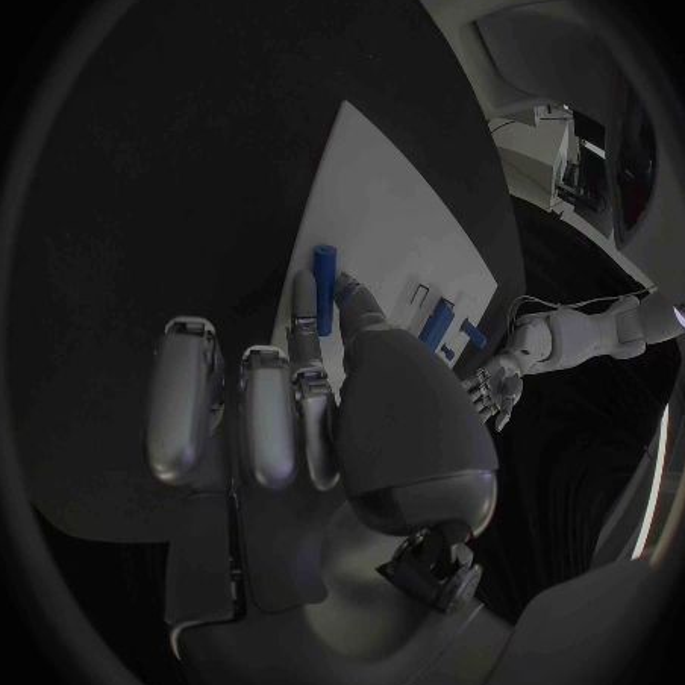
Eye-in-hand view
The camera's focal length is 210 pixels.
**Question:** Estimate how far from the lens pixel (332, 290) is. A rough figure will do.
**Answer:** 13cm.

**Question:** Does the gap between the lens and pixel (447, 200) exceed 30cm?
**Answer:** No.

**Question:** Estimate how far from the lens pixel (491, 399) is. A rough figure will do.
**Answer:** 36cm.

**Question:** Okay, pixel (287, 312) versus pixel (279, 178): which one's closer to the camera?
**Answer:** Pixel (279, 178).

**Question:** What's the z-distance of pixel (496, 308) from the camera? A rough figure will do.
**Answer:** 40cm.

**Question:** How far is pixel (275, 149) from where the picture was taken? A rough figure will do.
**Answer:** 9cm.

